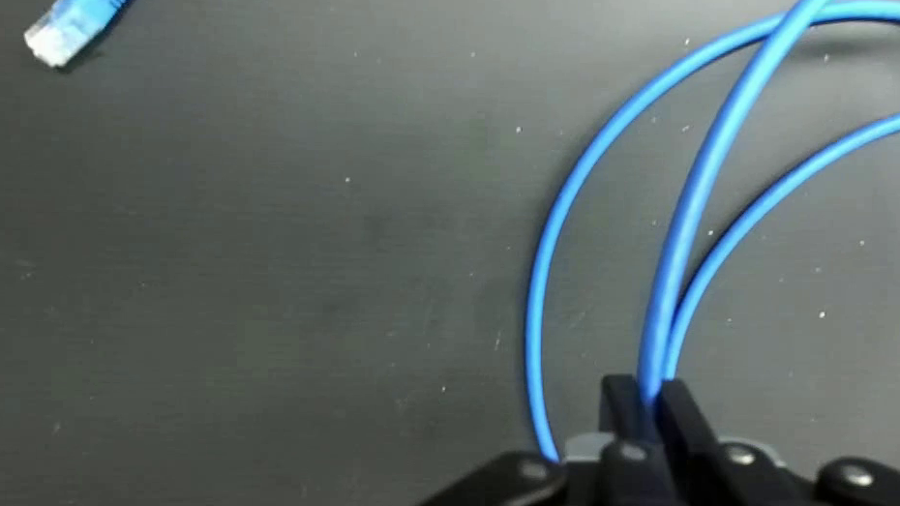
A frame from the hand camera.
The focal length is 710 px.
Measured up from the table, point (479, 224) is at 0.0 cm.
